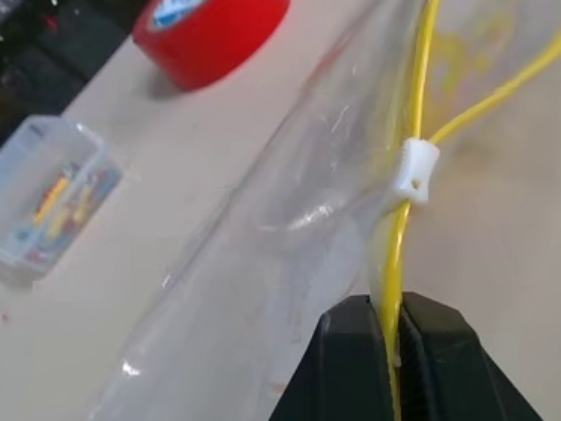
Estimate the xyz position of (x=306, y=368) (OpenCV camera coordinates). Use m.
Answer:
(0.003, 0.020, 0.073)

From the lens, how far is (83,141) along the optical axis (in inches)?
16.37

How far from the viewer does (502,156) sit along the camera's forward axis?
202mm

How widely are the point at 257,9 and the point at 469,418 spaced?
0.369 meters

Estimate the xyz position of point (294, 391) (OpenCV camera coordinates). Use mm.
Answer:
(2, 22, 71)

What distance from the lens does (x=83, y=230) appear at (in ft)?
1.289

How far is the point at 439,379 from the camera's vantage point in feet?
0.223

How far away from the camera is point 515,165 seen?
19.7cm

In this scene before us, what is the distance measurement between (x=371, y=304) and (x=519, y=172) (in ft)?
0.425

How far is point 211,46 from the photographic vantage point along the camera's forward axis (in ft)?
1.307

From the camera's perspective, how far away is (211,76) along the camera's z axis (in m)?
0.411

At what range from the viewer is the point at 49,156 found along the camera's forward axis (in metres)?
0.462

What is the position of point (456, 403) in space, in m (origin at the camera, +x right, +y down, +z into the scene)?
(0.020, 0.022, 0.064)

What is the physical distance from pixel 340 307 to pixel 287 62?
302mm

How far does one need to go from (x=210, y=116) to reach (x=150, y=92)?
11.0 centimetres

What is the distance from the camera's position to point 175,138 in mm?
396

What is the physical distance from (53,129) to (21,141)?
32 millimetres
